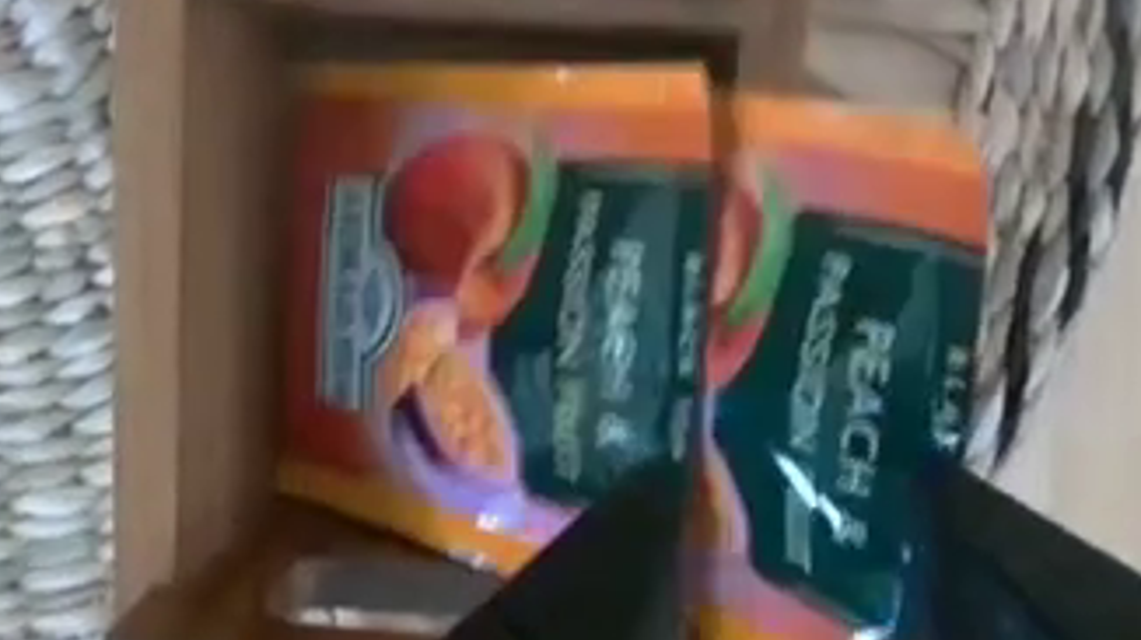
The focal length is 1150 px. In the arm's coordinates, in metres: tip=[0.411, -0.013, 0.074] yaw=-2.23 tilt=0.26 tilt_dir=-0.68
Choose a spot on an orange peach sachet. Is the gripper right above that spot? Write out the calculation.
Orange peach sachet: at (820, 424)
Spot straight below the gripper: (784, 533)
Error right in the picture ≈ 0.003 m
Error up in the picture ≈ 0.011 m
Picture right, in the arm's axes = (cos(yaw), sin(yaw)) = (cos(-2.23), sin(-2.23)) = (-0.612, -0.790)
Picture up, in the arm's axes = (-sin(yaw), cos(yaw)) = (0.790, -0.612)
Move = error right × picture right + error up × picture up = 0.003 × (-0.612, -0.790) + 0.011 × (0.790, -0.612) = (0.007, -0.009) m
Target = tip + move = (0.411, -0.013) + (0.007, -0.009) = (0.418, -0.022) m
Length of the move = √(0.007² + (-0.009)²) = 0.011 m
Lined up (within 0.02 m)? 0.011 < 0.02, so yes
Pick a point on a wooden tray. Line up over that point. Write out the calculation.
Wooden tray: at (155, 236)
Spot straight below the gripper: (784, 533)
Error right in the picture ≈ -0.073 m
Error up in the picture ≈ 0.028 m
Picture right, in the arm's axes = (cos(yaw), sin(yaw)) = (cos(-2.23), sin(-2.23)) = (-0.612, -0.790)
Picture up, in the arm's axes = (-sin(yaw), cos(yaw)) = (0.790, -0.612)
Move = error right × picture right + error up × picture up = -0.073 × (-0.612, -0.790) + 0.028 × (0.790, -0.612) = (0.067, 0.041) m
Target = tip + move = (0.411, -0.013) + (0.067, 0.041) = (0.478, 0.028) m
Length of the move = √(0.067² + 0.041²) = 0.079 m
Lined up before the move (within 0.02 m)? 0.079 ≥ 0.02, so no
